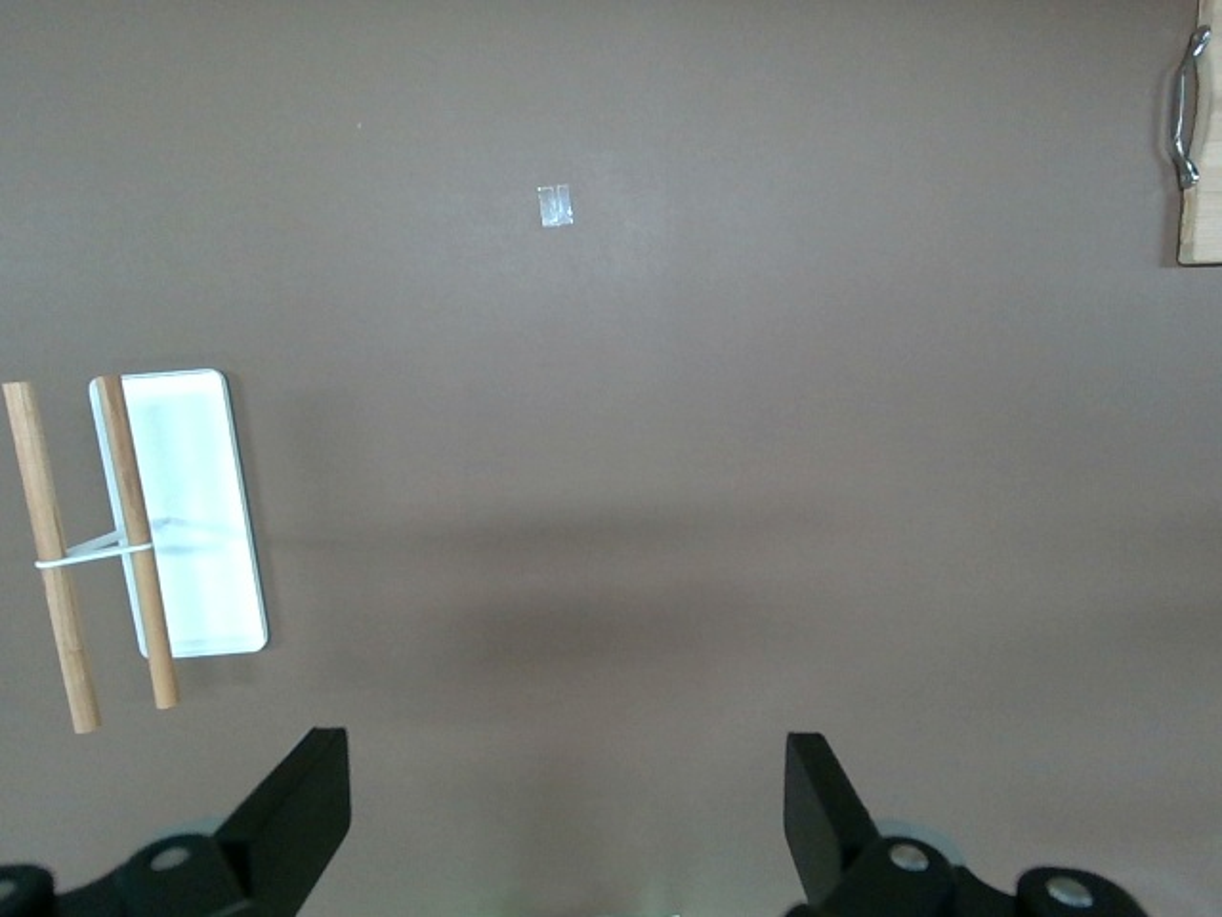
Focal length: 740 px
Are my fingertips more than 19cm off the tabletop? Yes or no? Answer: yes
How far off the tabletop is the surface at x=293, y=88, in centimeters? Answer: Its height is 0.0cm.
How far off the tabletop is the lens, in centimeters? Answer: The camera is at 60.8cm.
